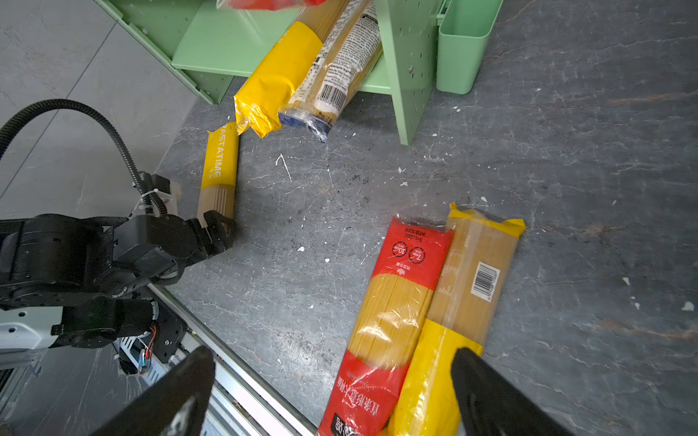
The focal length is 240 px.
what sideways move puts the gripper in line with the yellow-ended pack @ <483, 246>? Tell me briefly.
From here, 18.0 cm right.
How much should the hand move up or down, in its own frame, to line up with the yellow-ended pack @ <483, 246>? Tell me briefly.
The gripper should go 7.5 cm down.
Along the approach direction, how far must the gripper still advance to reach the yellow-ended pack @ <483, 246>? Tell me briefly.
Still 19.4 cm.
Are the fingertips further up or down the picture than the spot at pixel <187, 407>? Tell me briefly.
The fingertips are further up in the picture.
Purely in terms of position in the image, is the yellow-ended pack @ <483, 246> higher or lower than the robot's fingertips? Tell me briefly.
In the image, the yellow-ended pack @ <483, 246> appears higher than the robot's fingertips.
